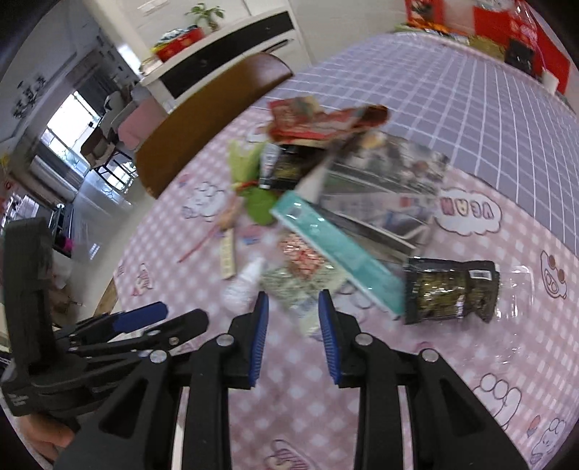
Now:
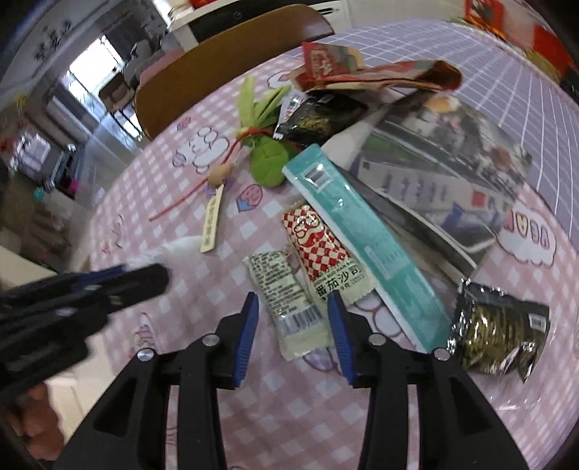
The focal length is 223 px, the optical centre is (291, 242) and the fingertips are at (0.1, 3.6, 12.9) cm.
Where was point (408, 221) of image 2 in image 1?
[360, 229]
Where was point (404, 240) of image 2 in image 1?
[362, 242]
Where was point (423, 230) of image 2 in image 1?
[371, 232]
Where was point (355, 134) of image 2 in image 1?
[317, 177]
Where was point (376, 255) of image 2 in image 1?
[343, 256]
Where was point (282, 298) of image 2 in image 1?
[289, 295]
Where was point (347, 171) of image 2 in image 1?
[315, 204]
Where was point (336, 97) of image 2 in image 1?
[299, 147]
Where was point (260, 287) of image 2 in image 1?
[272, 292]
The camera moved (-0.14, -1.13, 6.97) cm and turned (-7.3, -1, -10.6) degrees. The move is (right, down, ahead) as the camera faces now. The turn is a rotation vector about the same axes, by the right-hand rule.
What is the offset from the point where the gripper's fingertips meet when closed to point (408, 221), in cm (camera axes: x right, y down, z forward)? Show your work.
Same point in image 1: (360, 229)
Lens distortion: too large to triangulate
Depth by eye ~ 12.0 cm
Right of the camera ~ 7.0 cm
Down from the camera ~ -1.2 cm
Offset = (right, down, depth) - fingertips = (7.0, -1.2, 12.0) - (0.1, 3.6, 12.9) = (6.9, -4.8, -0.9) cm
Between the fingers? no
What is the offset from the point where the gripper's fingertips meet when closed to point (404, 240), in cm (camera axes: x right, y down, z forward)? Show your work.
Same point in image 1: (362, 242)
Lens distortion: too large to triangulate
Depth by eye ~ 12.5 cm
Right of the camera ~ 7.0 cm
Down from the camera ~ -0.1 cm
Offset = (right, down, depth) - fingertips = (7.0, -0.1, 12.5) - (0.1, 3.6, 12.9) = (6.9, -3.7, -0.4) cm
Between the fingers? no
